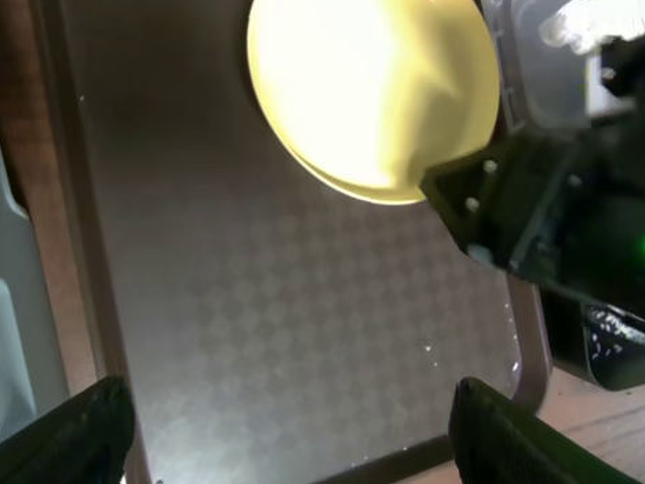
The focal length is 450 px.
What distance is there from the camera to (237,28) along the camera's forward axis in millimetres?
280

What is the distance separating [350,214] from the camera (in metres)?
0.302

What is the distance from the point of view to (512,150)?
8.97 inches

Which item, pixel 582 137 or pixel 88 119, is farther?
pixel 88 119

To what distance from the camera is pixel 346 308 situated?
29.7 cm

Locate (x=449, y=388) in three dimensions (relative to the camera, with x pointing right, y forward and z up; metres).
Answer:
(0.089, 0.322, -0.103)

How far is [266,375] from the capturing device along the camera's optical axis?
0.273 meters

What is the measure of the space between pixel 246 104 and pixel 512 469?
9.92 inches

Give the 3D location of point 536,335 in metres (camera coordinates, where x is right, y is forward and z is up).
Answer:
(0.157, 0.343, -0.069)

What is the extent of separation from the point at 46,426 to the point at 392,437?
0.894 ft

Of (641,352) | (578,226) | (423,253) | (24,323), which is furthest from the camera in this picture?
(641,352)

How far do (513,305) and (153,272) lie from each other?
26.0cm

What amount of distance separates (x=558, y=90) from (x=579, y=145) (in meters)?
0.196

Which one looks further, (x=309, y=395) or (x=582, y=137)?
(x=309, y=395)

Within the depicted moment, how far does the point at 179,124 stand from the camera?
263 mm

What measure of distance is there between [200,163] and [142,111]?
0.045 metres

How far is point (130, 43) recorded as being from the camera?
0.255 m

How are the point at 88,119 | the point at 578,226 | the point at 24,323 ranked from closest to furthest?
the point at 24,323 < the point at 578,226 < the point at 88,119

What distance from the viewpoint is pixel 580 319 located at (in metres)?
0.323

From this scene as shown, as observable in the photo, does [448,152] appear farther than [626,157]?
Yes

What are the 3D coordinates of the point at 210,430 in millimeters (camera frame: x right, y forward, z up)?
(-66, 258, -111)

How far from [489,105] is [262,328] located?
0.226 metres

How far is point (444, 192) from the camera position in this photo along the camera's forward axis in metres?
0.268
